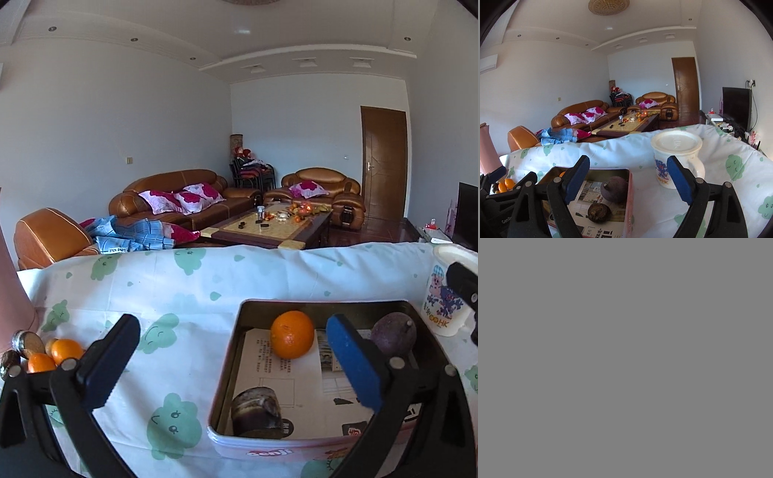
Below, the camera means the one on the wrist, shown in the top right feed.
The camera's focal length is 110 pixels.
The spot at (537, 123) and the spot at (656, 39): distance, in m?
around 4.397 m
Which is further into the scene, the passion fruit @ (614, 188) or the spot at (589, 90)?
the spot at (589, 90)
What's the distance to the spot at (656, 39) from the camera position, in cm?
around 298.0 cm
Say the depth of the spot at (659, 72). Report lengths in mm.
around 3728 mm
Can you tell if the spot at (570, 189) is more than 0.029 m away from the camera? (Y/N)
Y
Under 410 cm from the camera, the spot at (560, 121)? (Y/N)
Y
